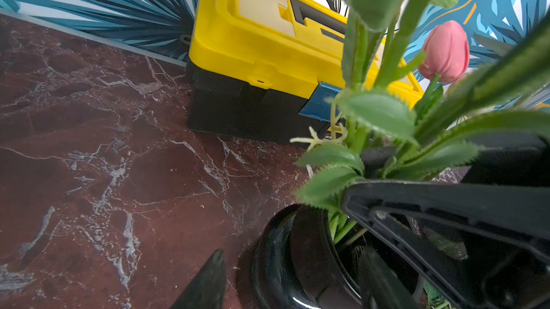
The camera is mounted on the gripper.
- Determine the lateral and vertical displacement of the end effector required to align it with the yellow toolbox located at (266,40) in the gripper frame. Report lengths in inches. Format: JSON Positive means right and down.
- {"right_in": -1.1, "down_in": -1.9}
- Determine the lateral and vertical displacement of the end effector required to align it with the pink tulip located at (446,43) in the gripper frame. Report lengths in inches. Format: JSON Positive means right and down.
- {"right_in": 4.6, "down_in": -2.3}
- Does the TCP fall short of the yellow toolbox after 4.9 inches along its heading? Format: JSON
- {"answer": true}
